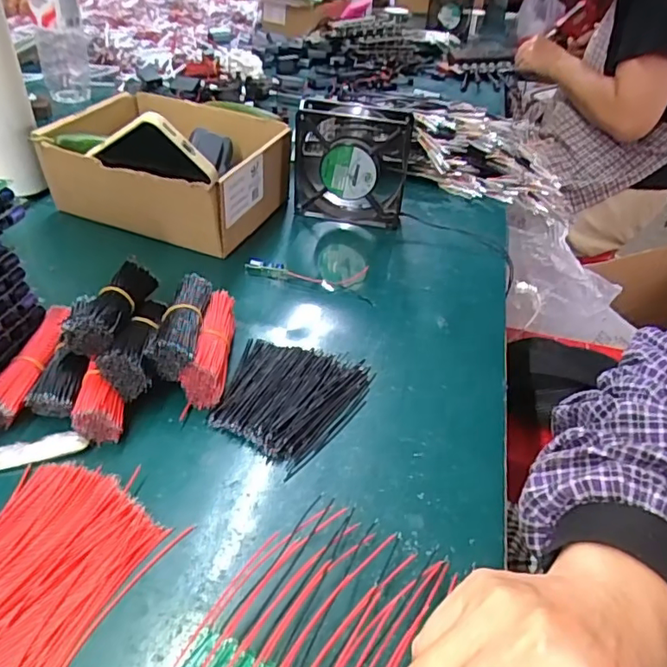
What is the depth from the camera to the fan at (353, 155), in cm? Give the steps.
Edges: (351, 102), (351, 224)
True size parallel to the image plane ≈ 13.5 cm
Apparent size = 224 − 102 = 122 px
Focal length ≈ 550 px
Depth = focal length × true size ÷ apparent size = 550 × 13.5 ÷ 122 = 60.9 cm
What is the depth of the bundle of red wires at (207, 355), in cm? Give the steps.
Edges: (218, 289), (197, 409)
True size parallel to the image plane ≈ 9.5 cm
Apparent size = √((218 − 197)² + (409 − 289)²) = 122 px
Depth = focal length × true size ÷ apparent size = 550 × 9.5 ÷ 122 = 42.8 cm
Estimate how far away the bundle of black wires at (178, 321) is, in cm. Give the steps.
Edges: (208, 280), (157, 374)
True size parallel to the image plane ≈ 8.3 cm
Apparent size = √((208 − 157)² + (374 − 280)²) = 107 px
Depth = focal length × true size ÷ apparent size = 550 × 8.3 ÷ 107 = 42.7 cm
